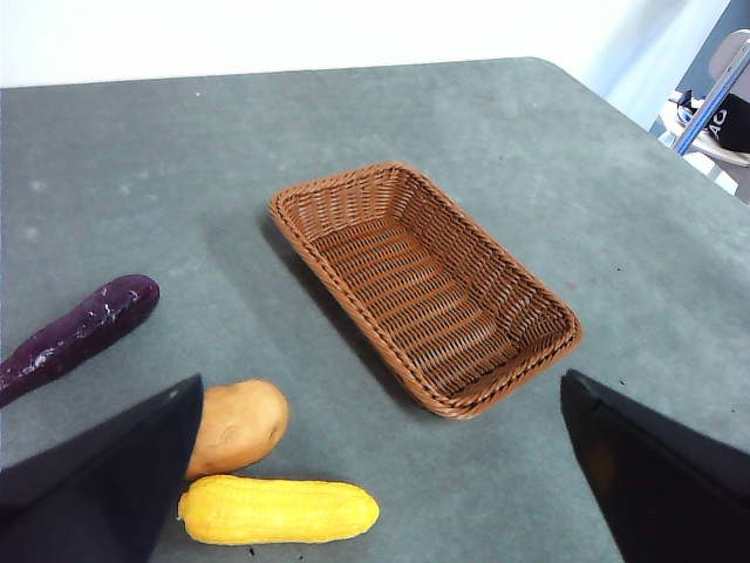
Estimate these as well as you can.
| gripper advance to level with the purple eggplant at [121, 304] (cm) | 29.0 |
| lateral and vertical gripper move to the bumpy yellow corn at [225, 509] (cm; count right and up as positive) | [-10.1, -18.3] |
| shift to point the gripper at the potato at [246, 413] (cm; count right and up as positive) | [-9.6, -14.5] |
| gripper advance to level with the potato at [246, 413] (cm) | 20.4 |
| TCP to the bumpy yellow corn at [225, 509] along tool axis (cm) | 15.4 |
| gripper approach offset of the basket at [451, 311] (cm) | 39.1 |
